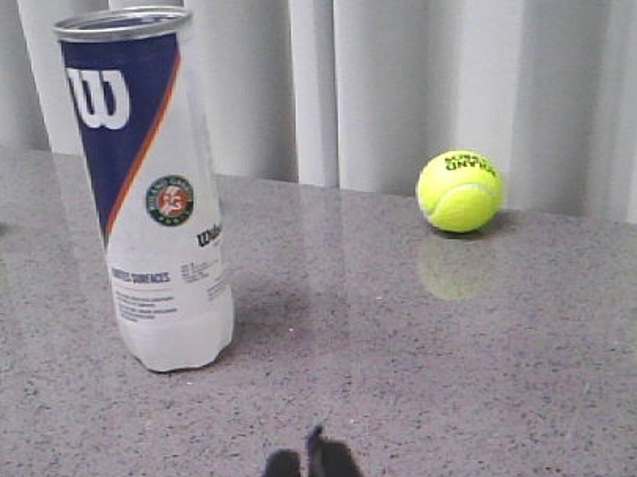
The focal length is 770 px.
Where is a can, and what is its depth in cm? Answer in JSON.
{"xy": [128, 57], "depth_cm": 38.1}
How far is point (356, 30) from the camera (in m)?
0.683
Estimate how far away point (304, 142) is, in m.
0.763
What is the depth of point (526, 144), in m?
0.669
